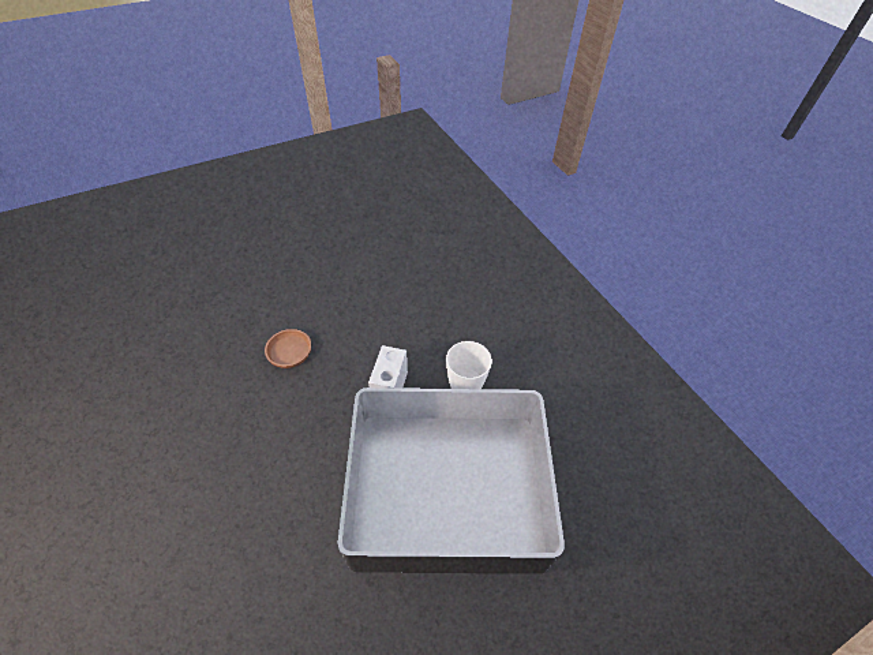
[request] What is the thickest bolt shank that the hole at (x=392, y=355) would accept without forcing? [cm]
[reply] 1.7 cm.
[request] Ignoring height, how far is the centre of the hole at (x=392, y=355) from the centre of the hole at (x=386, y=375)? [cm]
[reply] 3.3 cm.
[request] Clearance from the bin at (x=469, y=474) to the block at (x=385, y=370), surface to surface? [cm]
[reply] 1.2 cm.
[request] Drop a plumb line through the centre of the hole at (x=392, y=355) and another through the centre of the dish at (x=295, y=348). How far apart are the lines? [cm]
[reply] 16.6 cm.
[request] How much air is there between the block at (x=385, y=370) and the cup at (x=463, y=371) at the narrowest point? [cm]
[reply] 5.7 cm.
